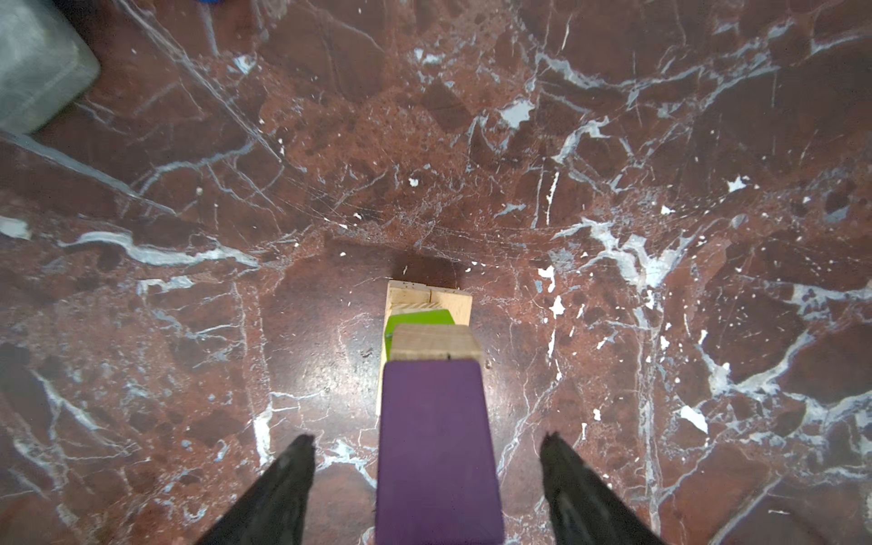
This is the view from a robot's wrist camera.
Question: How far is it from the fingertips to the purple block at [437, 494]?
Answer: 20 mm in a straight line.

